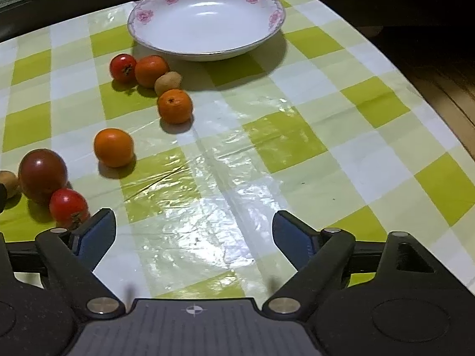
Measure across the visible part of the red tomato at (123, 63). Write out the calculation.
True size ≈ 3.0 cm
Edge pixels: (123, 53), (123, 82)
Size in the image = 82 − 53 = 29 px
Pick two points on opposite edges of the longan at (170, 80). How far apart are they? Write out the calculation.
True size ≈ 2.7 cm
Edge pixels: (154, 87), (182, 77)
Size in the image = √((182 − 154)² + (87 − 77)²) = 30 px
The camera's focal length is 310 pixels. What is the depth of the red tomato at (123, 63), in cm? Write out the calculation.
Distance = focal length × true size / size in the image = 310 × 3.0 / 29 = 32.1 cm
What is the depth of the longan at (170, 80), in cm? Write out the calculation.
Distance = focal length × true size / size in the image = 310 × 2.7 / 30 = 27.9 cm
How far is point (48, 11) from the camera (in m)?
0.403
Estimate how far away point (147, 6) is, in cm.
37.3
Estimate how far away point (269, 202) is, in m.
0.218
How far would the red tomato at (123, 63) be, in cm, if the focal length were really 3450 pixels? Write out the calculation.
Distance = focal length × true size / size in the image = 3450 × 3.0 / 29 = 356.9 cm
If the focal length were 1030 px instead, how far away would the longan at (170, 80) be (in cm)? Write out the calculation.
Distance = focal length × true size / size in the image = 1030 × 2.7 / 30 = 92.7 cm
